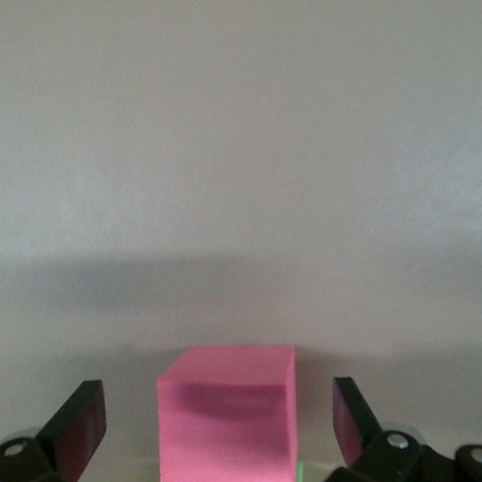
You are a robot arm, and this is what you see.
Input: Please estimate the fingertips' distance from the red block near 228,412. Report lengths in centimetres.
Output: 1.4 cm
